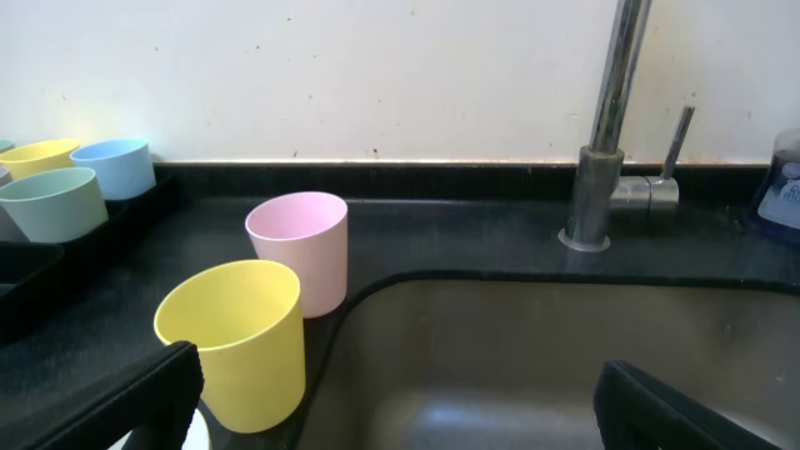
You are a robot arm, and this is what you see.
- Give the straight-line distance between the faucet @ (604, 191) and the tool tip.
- around 33.2 cm
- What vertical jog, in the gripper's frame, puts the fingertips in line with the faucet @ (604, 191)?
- down: 6.7 cm
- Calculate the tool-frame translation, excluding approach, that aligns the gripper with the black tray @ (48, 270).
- left: 29.4 cm; down: 11.3 cm
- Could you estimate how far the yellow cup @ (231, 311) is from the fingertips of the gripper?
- around 19.4 cm
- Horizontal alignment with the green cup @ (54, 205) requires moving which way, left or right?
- left
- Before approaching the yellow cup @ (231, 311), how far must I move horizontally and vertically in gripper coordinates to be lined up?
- left: 10.8 cm; down: 9.3 cm
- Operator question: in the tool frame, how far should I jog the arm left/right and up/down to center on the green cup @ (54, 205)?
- left: 30.8 cm; down: 7.5 cm
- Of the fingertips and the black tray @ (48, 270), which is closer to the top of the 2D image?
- the black tray @ (48, 270)
